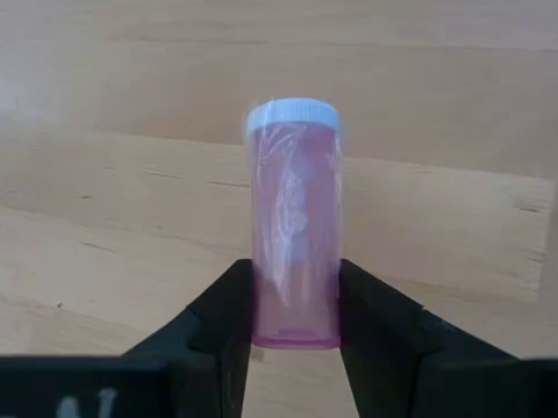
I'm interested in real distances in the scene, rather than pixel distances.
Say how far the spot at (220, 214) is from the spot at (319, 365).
Somewhere around 79 mm.

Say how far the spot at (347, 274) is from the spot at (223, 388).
Somewhere around 44 mm.

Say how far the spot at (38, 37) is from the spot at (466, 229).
Somewhere around 231 mm.

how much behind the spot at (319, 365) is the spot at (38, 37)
33 mm.

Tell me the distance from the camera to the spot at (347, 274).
Somewhere near 90 mm.

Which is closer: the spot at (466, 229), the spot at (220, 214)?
Pretty sure it's the spot at (466, 229).

